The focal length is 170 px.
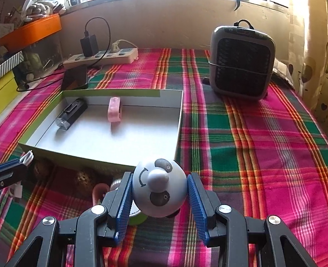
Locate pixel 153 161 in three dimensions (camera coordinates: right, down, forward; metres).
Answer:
(-0.007, 0.020, 0.117)

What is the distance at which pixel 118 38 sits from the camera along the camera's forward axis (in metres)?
0.556

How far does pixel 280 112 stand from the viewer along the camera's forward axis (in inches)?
10.96

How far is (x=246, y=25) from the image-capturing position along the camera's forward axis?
0.454 m

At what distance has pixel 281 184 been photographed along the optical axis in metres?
0.175

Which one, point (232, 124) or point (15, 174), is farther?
point (232, 124)

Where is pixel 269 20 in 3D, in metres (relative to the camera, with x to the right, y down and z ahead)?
(0.379, -0.399, 0.417)

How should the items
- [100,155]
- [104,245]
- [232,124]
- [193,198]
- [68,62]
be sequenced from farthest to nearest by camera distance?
[68,62] → [232,124] → [100,155] → [193,198] → [104,245]

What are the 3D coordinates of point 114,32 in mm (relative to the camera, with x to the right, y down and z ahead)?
(-183, -380, 541)

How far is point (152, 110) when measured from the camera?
0.284m

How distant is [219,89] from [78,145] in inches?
10.36

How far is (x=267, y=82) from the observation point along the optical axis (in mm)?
258

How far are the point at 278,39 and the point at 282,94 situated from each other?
0.319 meters

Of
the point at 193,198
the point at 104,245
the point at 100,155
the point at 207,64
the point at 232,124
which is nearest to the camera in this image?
the point at 104,245

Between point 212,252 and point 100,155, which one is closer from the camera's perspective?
point 212,252

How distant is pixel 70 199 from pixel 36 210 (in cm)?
5.8

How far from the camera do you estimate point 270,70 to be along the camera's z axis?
0.795ft

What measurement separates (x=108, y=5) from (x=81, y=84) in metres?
0.363

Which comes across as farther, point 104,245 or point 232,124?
point 232,124

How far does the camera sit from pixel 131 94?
10.97 inches

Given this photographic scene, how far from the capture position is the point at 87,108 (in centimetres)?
30.0

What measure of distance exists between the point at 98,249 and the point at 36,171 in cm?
19.0

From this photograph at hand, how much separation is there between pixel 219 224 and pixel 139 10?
636 mm
